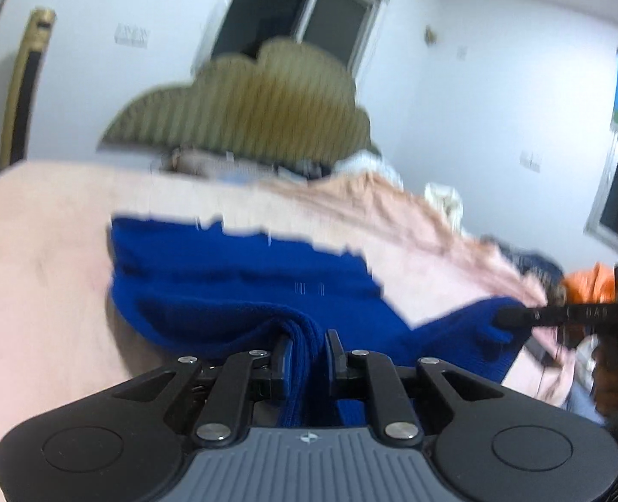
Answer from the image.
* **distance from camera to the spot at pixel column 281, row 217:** 74.8 cm
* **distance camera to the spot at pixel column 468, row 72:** 203.5 cm
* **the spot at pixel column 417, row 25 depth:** 208.0 cm
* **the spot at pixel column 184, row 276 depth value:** 35.8 cm
